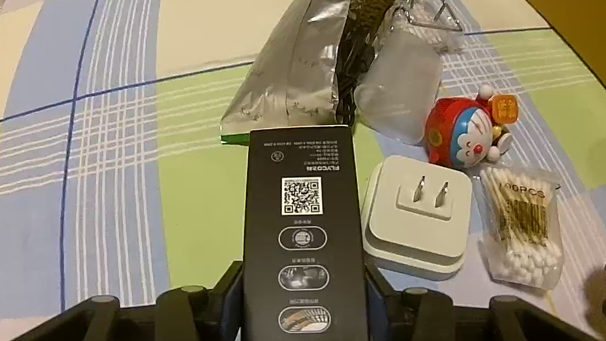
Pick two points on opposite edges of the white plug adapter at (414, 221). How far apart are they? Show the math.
Actual size ≈ 6.2 cm
Endpoints: (403, 270), (428, 164)
Size in pixels = √((428 - 403)² + (270 - 164)²) = 109 px
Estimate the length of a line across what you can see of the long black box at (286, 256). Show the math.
Actual size ≈ 4.2 cm
Endpoints: (244, 258), (363, 254)
Size in pixels = √((363 - 244)² + (258 - 254)²) = 119 px
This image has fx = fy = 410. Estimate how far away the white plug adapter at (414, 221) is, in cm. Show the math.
Distance = focal length · actual size / size in pixels = 410 · 6.2 / 109 = 23.3 cm
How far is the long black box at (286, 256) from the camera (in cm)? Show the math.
Distance = focal length · actual size / size in pixels = 410 · 4.2 / 119 = 14.5 cm
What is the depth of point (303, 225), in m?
0.15
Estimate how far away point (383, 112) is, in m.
0.27
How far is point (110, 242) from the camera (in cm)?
23.1
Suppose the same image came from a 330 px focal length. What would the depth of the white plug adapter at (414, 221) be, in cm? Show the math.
Distance = focal length · actual size / size in pixels = 330 · 6.2 / 109 = 18.8 cm
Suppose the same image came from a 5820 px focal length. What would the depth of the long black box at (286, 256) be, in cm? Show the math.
Distance = focal length · actual size / size in pixels = 5820 · 4.2 / 119 = 205.4 cm
